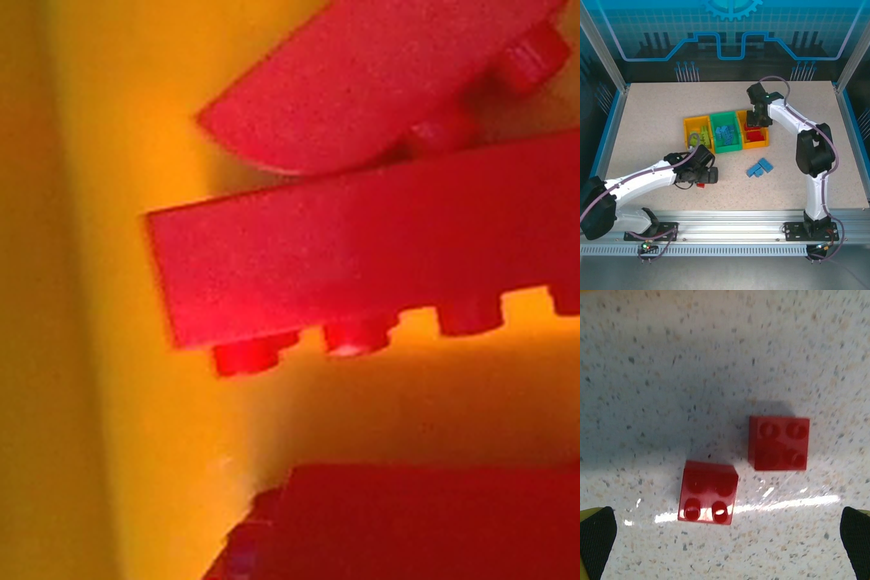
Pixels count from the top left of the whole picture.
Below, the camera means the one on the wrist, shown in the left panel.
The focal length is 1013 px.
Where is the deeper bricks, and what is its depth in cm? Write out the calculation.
Location: (382, 269)
Endpoints: (382, 164), (408, 309)
Apparent size = sqrt((408 - 382)^2 + (309 - 164)^2) = 147 px
Real size: about 1.9 cm
Depth = focal length * real size / apparent size = 1013 * 1.9 / 147 = 13.1 cm
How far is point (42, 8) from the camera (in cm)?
15.8
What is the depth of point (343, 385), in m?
0.17
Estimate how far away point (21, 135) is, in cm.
14.9
